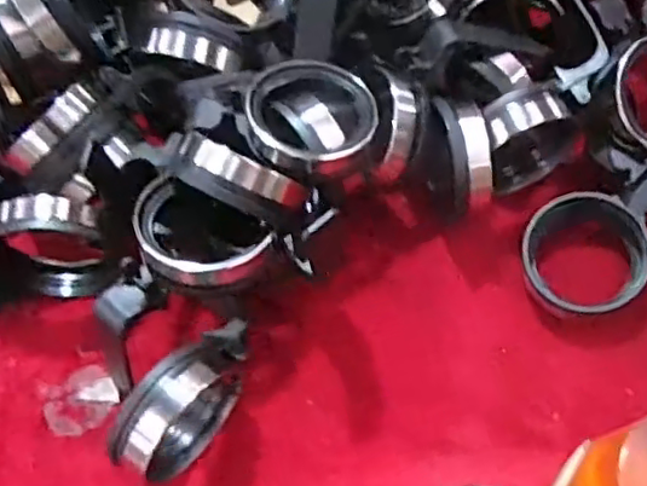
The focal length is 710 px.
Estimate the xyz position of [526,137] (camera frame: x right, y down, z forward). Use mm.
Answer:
(121, -63, 421)

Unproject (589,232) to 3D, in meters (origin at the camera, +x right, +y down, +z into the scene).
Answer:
(0.159, -0.007, 0.415)

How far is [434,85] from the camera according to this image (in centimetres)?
40.6

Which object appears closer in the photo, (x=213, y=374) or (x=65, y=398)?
(x=213, y=374)

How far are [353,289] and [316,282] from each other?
0.023m

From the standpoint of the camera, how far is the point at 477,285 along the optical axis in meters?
0.414

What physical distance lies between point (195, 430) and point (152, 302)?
0.073 meters

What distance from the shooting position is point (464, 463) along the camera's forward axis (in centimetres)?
36.7

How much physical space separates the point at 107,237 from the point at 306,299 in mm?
114

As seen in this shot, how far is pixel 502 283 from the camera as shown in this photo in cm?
41.2

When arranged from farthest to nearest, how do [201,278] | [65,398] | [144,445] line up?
[65,398]
[201,278]
[144,445]

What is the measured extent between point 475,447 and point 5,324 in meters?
0.282

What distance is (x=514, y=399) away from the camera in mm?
377

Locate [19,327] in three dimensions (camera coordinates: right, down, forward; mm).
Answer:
(-176, 50, 438)

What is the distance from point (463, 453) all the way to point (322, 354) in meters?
0.097

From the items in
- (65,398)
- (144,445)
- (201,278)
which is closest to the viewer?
(144,445)

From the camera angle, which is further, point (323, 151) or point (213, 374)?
point (323, 151)

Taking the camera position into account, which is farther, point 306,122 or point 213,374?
point 306,122

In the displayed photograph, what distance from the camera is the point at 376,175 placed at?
0.413 meters

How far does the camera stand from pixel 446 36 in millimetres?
401

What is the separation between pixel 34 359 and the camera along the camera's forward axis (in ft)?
1.421

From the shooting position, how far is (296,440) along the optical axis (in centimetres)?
38.3

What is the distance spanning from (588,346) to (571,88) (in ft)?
0.481
